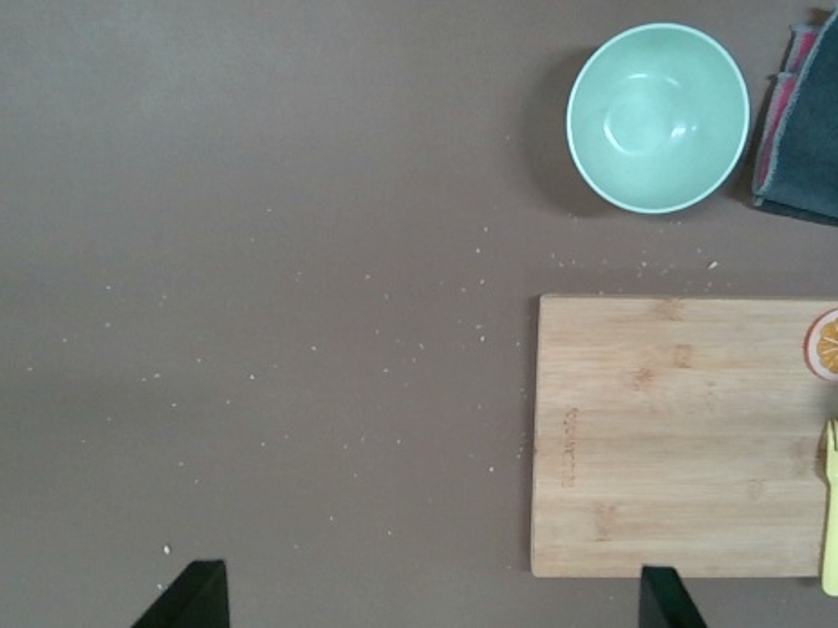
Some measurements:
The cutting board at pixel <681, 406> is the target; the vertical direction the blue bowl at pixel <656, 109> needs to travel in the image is down.
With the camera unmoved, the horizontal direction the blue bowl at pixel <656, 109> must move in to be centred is left.
